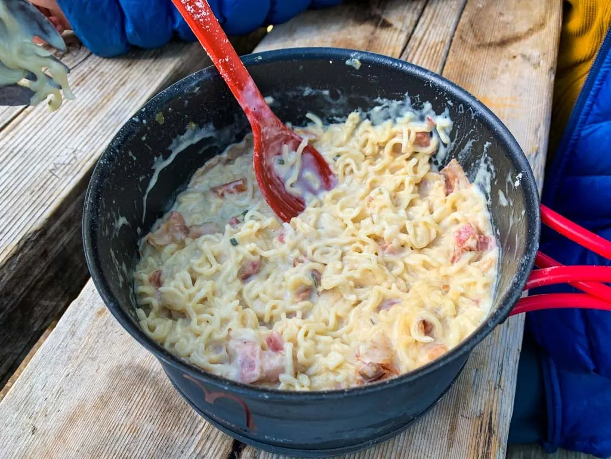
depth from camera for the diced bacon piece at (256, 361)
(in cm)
That's 31.4 cm.

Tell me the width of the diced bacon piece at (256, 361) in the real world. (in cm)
Just about 1.7 cm.

